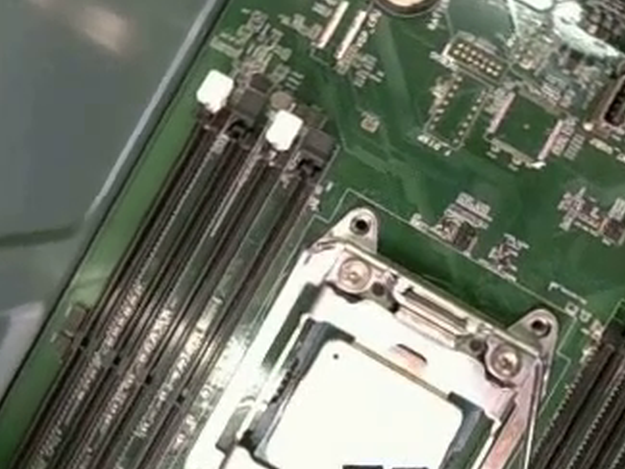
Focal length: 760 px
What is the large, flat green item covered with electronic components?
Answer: Motherboard
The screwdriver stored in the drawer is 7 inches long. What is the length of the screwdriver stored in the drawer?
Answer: 7 inches
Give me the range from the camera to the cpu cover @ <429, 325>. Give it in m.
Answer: 0.204 m
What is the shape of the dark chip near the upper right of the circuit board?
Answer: Square
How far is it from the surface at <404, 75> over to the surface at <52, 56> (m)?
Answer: 0.099 m
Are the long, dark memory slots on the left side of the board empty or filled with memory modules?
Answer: The memory slots on the left are empty.
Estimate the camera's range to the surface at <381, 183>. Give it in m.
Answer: 0.208 m
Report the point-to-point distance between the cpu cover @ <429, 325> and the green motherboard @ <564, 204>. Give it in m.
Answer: 0.049 m
